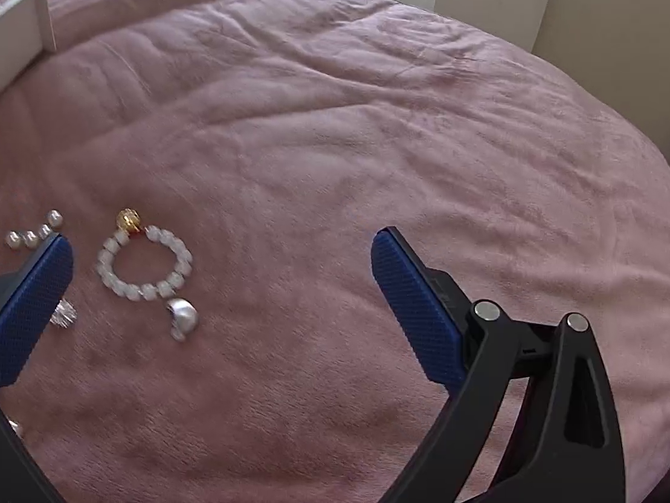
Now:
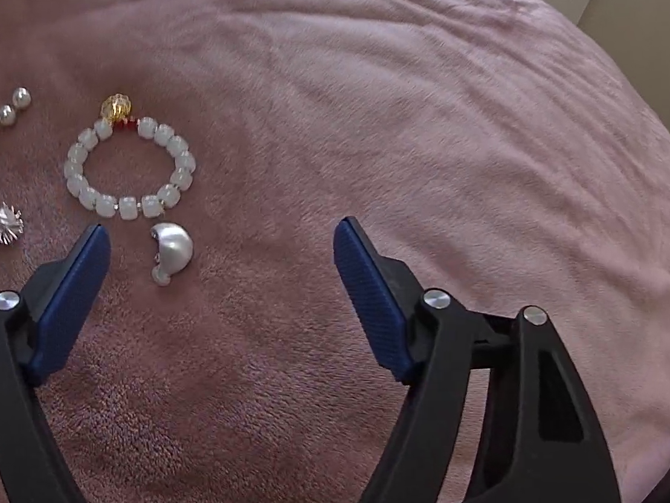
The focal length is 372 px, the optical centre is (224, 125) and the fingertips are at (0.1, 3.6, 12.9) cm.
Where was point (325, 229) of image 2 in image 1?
[286, 290]
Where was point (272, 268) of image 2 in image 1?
[252, 320]
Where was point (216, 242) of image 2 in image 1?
[212, 308]
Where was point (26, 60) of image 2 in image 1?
[51, 186]
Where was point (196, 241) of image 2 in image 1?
[199, 309]
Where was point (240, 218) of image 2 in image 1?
[227, 290]
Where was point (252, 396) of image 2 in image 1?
[248, 404]
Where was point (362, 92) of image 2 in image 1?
[313, 180]
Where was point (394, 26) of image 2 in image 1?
[341, 111]
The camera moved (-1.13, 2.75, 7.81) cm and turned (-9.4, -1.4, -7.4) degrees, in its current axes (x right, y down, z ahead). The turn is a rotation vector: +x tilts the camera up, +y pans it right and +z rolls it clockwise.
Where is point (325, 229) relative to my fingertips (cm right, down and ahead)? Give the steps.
Match in image 1: (286, 290)
Lens distortion: large, but it mostly cancels out here
Without the rotation = (286, 290) rotated by (9.4, 1.4, 7.4) degrees = (275, 229)
Disparity in x = 275 - 325 = -50 px
Pixels from centre = 275 - 224 = 51 px
Depth = (focal length * move right - pixels from centre * move ahead) / disparity = (372 * (-1.13) - 51 * 7.81) / (-50) = (-420.36 - 398.31) / (-50) = -818.67 / (-50) = 16.4 cm
Right of the camera: about 4.7 cm
Down from the camera: about 4.8 cm
Offset = (right, down, depth) - fingertips = (4.7, 4.8, 16.4) - (0.1, 3.6, 12.9) = (4.6, 1.2, 3.5) cm
If I closed now, would that point be between the fingertips? no
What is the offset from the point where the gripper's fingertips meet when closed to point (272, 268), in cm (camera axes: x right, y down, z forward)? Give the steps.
Match in image 1: (252, 320)
Lens distortion: too large to triangulate
Estimated depth: about 15.1 cm
Right of the camera: about 2.0 cm
Down from the camera: about 6.1 cm
Offset = (right, down, depth) - fingertips = (2.0, 6.1, 15.1) - (0.1, 3.6, 12.9) = (1.9, 2.5, 2.2) cm
If I closed now, would that point be between the fingertips? no
